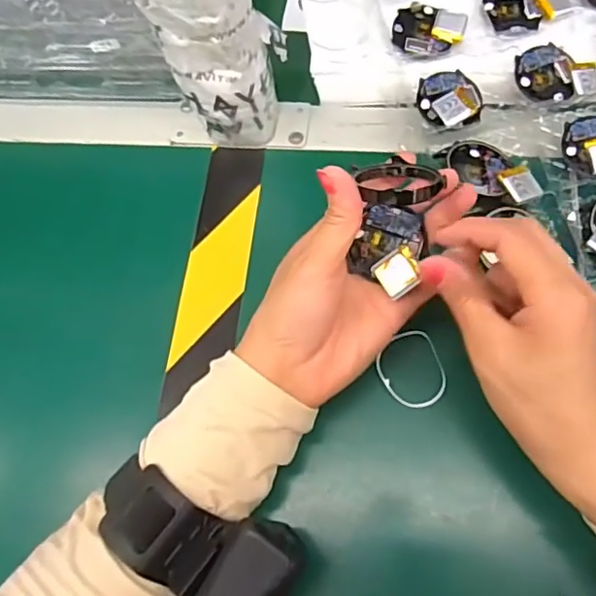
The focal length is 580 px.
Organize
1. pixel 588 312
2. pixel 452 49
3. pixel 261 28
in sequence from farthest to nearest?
pixel 452 49
pixel 261 28
pixel 588 312

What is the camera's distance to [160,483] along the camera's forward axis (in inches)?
10.93

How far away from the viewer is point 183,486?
27.6cm

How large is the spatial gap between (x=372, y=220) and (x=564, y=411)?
12.9 cm

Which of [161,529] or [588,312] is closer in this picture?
[588,312]

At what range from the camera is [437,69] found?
1.216 ft

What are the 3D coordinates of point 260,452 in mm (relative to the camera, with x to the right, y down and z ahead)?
(-15, 71, 285)

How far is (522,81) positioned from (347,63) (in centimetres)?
12.2

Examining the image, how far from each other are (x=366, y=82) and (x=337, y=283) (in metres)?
0.183

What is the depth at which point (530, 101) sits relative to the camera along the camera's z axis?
14.15 inches

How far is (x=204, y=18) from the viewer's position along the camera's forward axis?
11.87 inches

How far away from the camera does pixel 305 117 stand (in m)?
0.412

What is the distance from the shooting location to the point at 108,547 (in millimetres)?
276

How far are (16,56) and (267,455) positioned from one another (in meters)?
0.323

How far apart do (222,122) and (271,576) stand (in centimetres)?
26.3

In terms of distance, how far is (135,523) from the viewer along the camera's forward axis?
273 millimetres

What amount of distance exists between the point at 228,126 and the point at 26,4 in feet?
0.536

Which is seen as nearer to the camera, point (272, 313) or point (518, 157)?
point (272, 313)

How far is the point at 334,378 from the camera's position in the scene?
28.9cm

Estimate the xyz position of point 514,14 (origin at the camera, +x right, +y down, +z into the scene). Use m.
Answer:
(0.155, -0.203, 0.378)

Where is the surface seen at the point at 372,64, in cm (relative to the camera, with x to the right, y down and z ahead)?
(5.3, -16.4, 38.6)

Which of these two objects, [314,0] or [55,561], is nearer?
[55,561]

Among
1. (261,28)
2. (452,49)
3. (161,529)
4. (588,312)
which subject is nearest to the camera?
(588,312)
